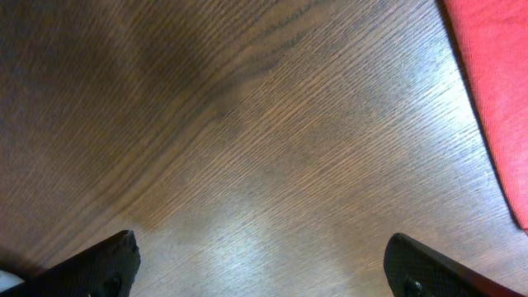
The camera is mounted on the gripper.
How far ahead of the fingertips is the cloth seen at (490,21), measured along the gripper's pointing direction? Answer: 66 mm from the fingertips.
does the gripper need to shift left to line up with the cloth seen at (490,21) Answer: nope
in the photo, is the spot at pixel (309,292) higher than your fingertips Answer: Nope.
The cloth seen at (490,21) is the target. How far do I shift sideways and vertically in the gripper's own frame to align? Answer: The gripper should go 107 mm right and 73 mm up.
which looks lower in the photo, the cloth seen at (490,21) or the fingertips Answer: In the photo, the fingertips appear lower than the cloth seen at (490,21).
